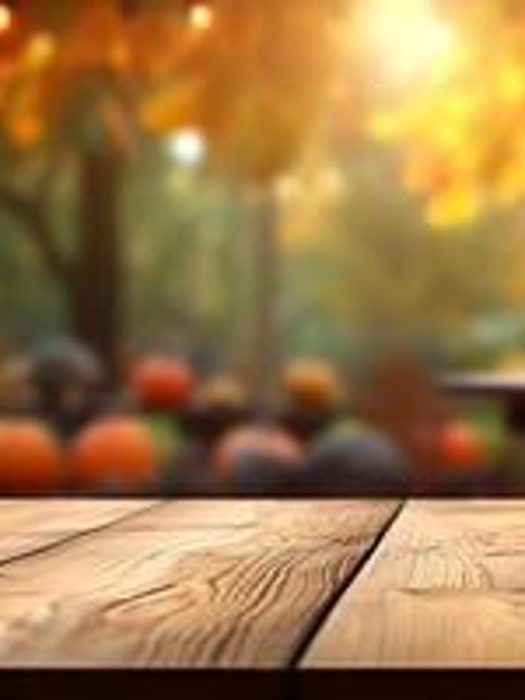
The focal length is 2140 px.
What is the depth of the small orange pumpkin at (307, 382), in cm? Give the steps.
Endpoints: (281, 382), (341, 382)
True size ~ 31.9 cm
Size in pixels = 341 - 281 = 60 px
Depth = focal length * true size / size in pixels = 2140 * 31.9 / 60 = 1137.8 cm
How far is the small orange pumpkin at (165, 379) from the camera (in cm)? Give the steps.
Endpoints: (127, 382), (195, 382)
True size ~ 36.6 cm
Size in pixels = 195 - 127 = 68 px
Depth = focal length * true size / size in pixels = 2140 * 36.6 / 68 = 1151.8 cm
